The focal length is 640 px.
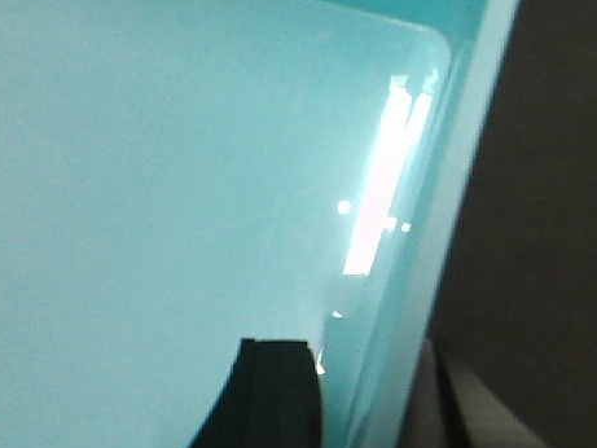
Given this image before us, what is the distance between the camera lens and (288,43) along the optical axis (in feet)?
0.649

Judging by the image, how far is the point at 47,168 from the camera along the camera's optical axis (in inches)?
7.95

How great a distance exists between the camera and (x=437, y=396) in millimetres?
94

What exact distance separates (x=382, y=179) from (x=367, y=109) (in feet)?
0.074

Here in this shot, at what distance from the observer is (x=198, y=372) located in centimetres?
19.1

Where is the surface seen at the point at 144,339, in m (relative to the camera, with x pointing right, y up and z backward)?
(-0.045, -0.034, -0.194)

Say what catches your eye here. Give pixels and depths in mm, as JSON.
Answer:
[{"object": "bright glare", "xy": [385, 176], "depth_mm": 188}]

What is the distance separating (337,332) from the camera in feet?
0.605

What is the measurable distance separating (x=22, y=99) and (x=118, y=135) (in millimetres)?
33

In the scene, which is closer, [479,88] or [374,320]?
[479,88]

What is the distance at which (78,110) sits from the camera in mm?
203

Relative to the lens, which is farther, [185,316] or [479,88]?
[185,316]

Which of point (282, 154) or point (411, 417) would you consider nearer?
point (411, 417)

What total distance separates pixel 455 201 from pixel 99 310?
128 mm

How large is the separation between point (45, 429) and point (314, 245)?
9.3 cm

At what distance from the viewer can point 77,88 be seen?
204 mm

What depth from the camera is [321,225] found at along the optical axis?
0.191 meters

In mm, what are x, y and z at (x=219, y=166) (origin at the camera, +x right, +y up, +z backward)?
(-24, 18, -197)
